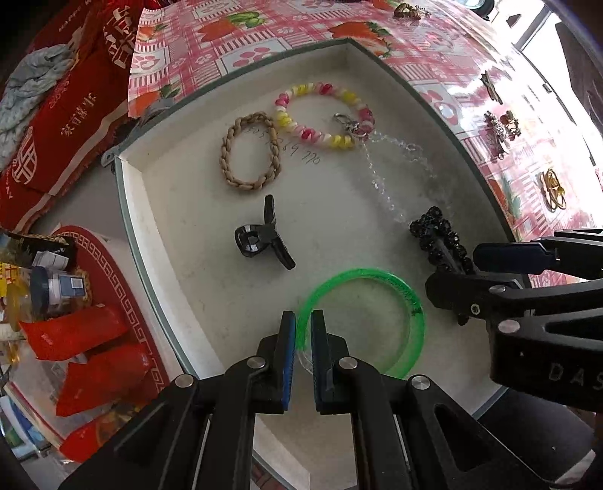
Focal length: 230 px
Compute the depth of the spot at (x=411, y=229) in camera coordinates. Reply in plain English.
I'd estimate 12.8 cm.
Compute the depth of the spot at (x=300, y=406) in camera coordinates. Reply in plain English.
I'd estimate 12.9 cm.
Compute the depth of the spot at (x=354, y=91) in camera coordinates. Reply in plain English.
I'd estimate 14.7 cm.
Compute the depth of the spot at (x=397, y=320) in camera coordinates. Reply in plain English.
I'd estimate 13.0 cm.
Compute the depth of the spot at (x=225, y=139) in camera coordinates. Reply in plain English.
I'd estimate 14.1 cm.
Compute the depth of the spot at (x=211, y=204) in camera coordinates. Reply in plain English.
I'd estimate 14.1 cm.
